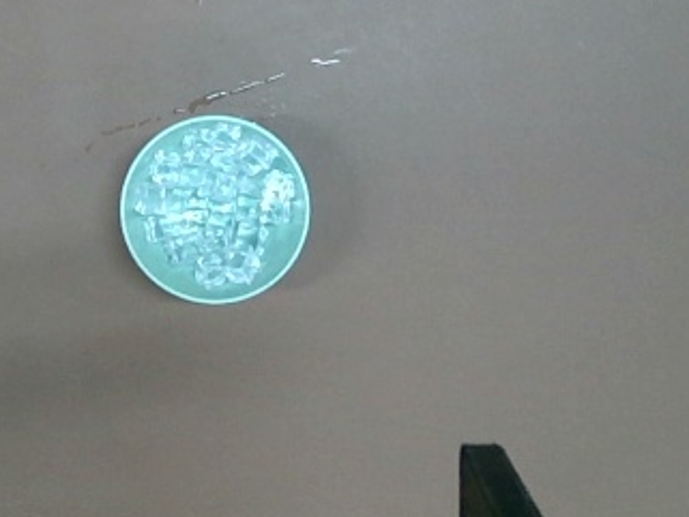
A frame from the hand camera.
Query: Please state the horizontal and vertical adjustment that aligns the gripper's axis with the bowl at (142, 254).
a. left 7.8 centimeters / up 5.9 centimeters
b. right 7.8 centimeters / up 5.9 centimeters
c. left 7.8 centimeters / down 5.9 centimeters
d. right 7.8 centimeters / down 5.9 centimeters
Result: c. left 7.8 centimeters / down 5.9 centimeters
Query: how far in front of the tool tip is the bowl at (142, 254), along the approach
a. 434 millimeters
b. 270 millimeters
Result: a. 434 millimeters
